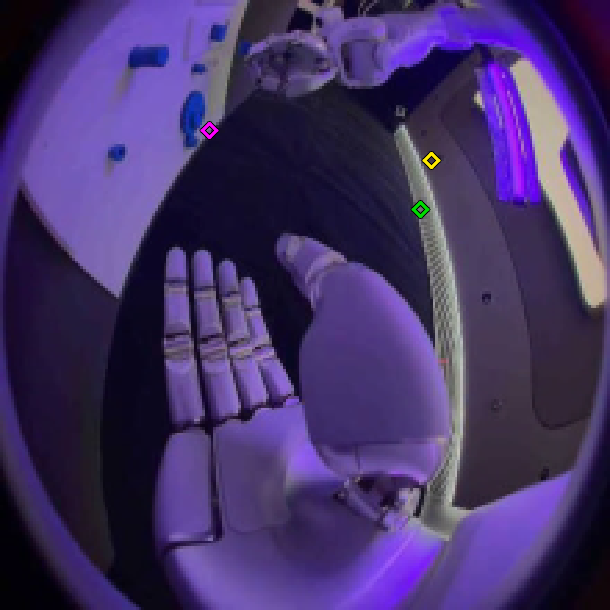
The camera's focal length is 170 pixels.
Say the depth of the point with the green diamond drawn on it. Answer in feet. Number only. 5.3
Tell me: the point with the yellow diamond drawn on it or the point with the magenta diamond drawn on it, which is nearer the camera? point with the magenta diamond drawn on it
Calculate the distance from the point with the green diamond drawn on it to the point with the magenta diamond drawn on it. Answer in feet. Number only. 7.3
